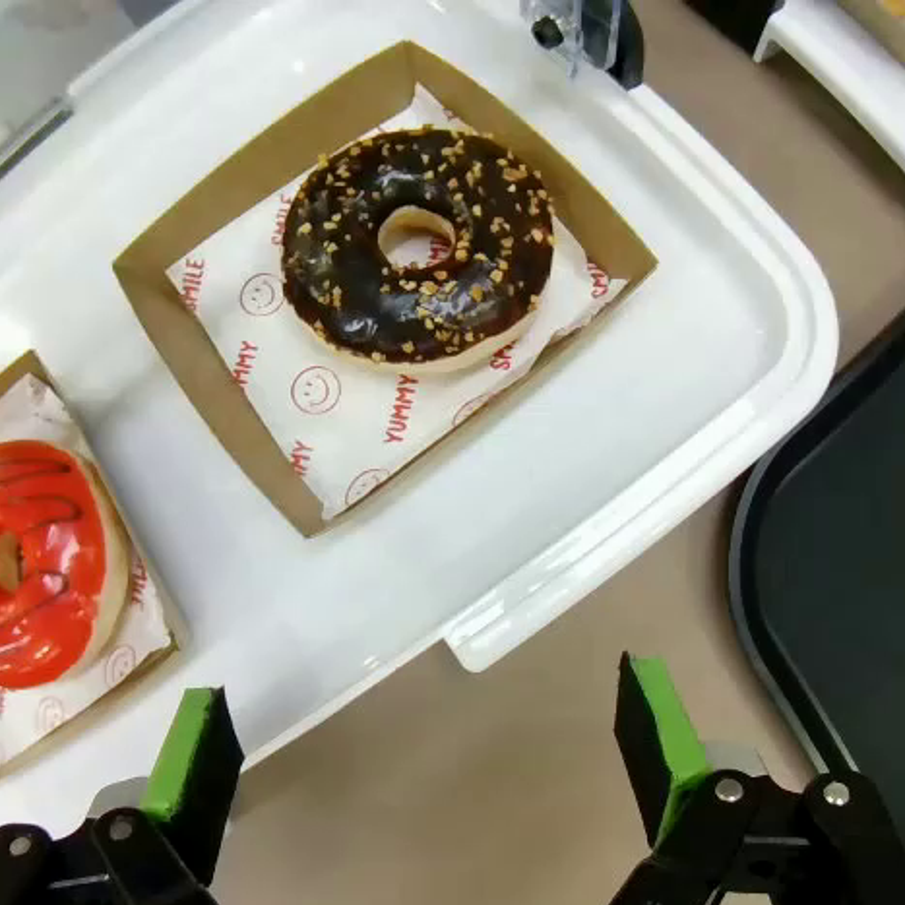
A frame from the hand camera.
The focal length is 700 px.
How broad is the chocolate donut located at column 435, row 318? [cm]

8.7 centimeters

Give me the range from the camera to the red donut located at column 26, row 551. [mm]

225 millimeters

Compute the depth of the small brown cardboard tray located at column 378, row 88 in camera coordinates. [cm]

24.1 centimeters

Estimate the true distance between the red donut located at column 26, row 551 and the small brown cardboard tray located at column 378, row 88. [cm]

21.4 centimeters

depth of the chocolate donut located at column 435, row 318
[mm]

207 millimeters

